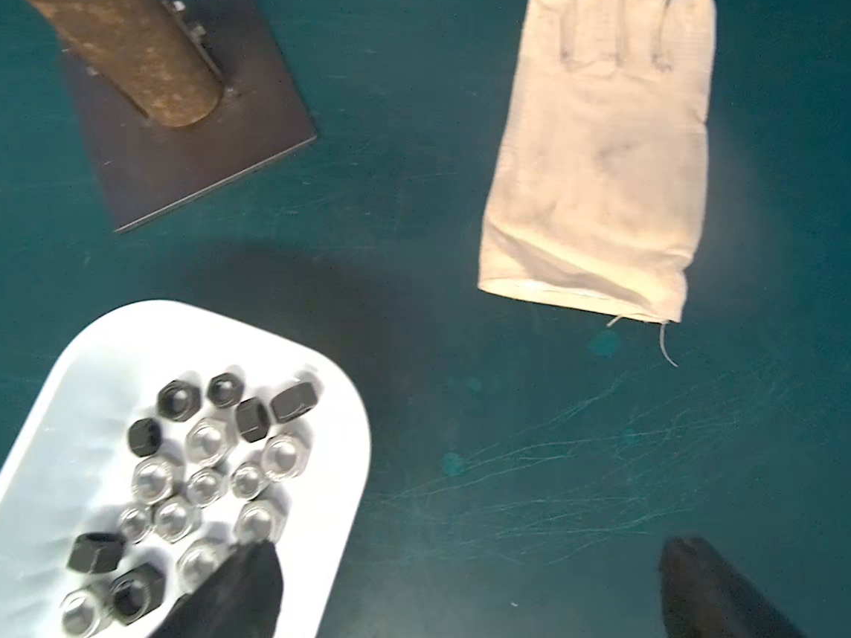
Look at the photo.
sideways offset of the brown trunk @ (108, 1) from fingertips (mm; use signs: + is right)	-178
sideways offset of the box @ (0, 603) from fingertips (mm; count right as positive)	-234
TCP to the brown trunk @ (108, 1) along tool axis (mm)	220
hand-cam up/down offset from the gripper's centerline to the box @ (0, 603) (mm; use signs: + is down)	148
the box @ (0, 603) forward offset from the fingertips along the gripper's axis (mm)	98
